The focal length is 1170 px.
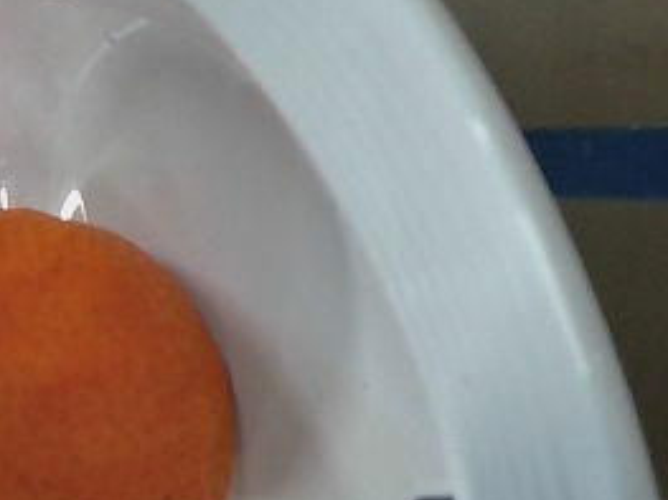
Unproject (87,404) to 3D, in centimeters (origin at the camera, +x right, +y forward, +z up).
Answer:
(-3.5, 17.1, -2.2)

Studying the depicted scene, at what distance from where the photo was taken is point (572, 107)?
156 mm

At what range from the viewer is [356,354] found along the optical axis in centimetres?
17.4

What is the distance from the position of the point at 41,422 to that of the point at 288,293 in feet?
0.132

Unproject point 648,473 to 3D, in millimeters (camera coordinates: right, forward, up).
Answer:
(26, 98, -19)

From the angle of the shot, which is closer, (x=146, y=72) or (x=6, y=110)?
(x=146, y=72)

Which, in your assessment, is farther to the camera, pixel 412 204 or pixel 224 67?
pixel 224 67

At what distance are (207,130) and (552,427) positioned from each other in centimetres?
10.1

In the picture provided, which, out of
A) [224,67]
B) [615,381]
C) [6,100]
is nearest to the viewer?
[615,381]

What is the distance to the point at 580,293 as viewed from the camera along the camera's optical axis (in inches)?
3.77

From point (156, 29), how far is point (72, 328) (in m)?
0.047

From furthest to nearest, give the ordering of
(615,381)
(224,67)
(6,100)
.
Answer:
(6,100) > (224,67) > (615,381)

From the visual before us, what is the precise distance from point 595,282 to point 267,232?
51mm

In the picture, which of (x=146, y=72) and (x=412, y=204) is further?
(x=146, y=72)

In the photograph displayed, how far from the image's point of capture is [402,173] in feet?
0.338

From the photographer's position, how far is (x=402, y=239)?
0.345ft

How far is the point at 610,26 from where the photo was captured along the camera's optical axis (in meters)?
0.149

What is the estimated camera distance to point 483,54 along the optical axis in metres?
0.166

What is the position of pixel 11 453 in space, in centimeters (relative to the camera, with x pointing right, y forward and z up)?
(-4.3, 16.3, -2.7)

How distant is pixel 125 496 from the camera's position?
0.571 feet

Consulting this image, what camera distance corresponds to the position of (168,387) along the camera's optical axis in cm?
18.1

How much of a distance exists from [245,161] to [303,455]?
0.048 m

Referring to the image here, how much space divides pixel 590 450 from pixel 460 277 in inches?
0.70
